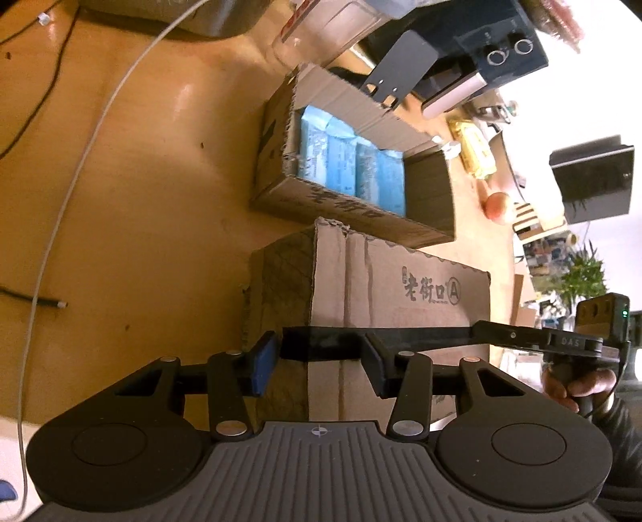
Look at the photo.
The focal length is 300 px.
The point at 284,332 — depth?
approx. 15.2 cm

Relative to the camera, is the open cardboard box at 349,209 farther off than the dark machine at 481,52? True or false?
false

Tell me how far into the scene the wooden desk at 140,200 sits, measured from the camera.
approx. 20.8 cm

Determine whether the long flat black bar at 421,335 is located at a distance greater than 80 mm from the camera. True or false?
true

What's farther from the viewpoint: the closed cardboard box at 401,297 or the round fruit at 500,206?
the round fruit

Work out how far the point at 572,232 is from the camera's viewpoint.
approx. 188.5 cm

